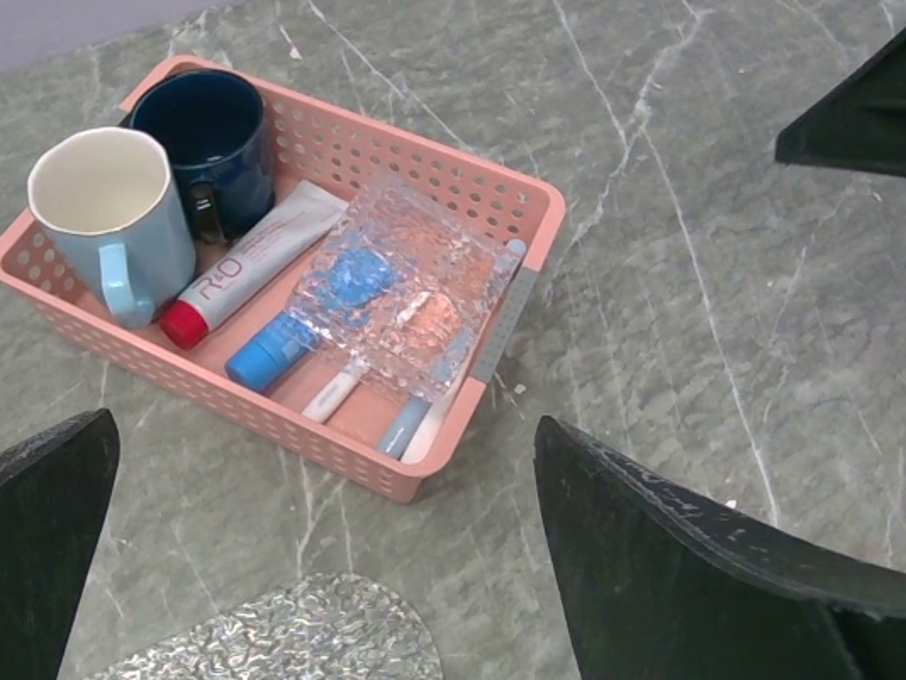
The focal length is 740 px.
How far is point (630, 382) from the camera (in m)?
0.479
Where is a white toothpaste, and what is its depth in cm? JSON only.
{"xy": [307, 212], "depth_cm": 53.1}
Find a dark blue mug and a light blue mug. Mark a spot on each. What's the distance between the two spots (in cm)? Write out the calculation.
Dark blue mug: at (202, 111), depth ≈ 51.3 cm
Light blue mug: at (107, 209), depth ≈ 46.0 cm
Gap in the image plane ≈ 9.3 cm
Depth gap = 51.3 − 46.0 = 5.3 cm
Straight-line distance = √(gap in the image plane² + depth gap²) = √(9.3² + 5.3²) = 10.7 cm
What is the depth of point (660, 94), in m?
0.605
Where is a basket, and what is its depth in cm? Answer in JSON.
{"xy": [336, 146], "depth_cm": 50.9}
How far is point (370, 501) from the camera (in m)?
0.444
